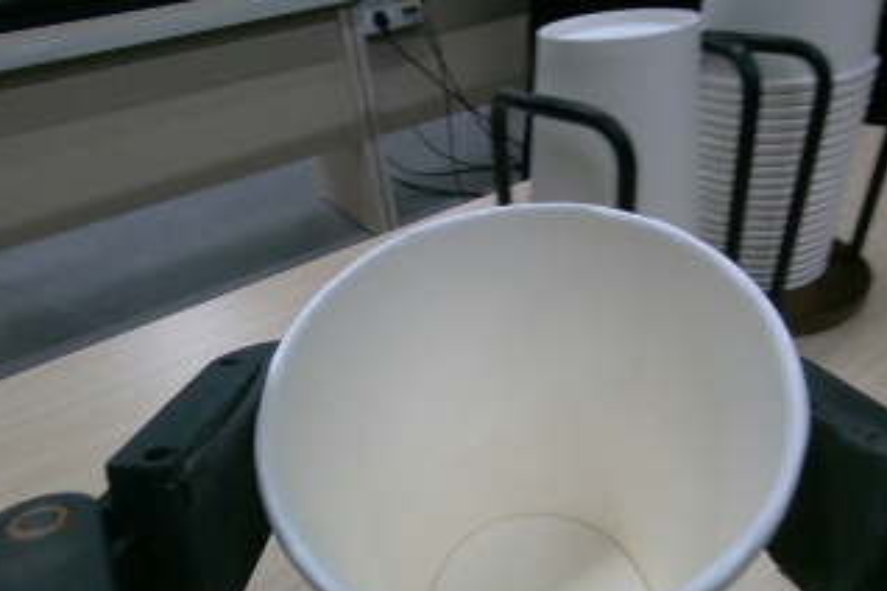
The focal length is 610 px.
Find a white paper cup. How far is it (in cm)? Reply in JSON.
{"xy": [536, 419], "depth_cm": 12.2}
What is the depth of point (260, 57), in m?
1.383
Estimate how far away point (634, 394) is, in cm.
10.1
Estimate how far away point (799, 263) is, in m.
0.285
